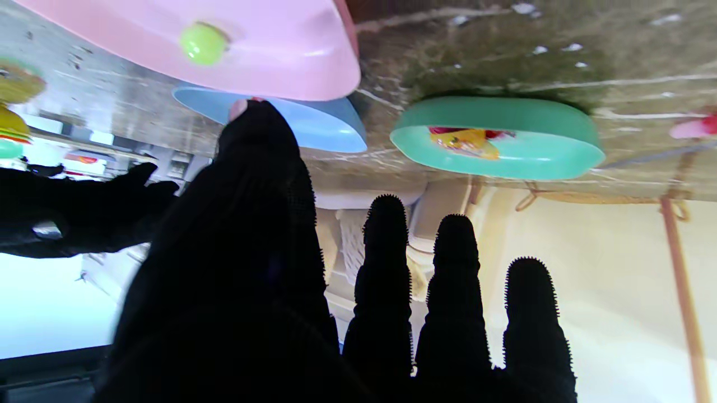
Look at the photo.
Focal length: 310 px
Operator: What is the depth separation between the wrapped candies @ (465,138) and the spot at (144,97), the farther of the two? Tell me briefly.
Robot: Just about 11.8 cm.
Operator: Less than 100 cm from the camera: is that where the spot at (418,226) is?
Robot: yes
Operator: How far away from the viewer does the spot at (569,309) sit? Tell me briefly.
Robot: Approximately 35.1 cm.
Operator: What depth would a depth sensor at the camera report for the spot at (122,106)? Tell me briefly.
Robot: Maybe 37.4 cm.
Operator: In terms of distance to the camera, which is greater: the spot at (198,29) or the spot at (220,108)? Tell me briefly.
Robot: The spot at (220,108).
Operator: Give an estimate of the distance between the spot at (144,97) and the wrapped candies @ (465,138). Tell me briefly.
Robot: Somewhere around 32.1 cm.
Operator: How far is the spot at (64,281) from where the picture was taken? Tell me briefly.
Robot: Approximately 267.9 cm.
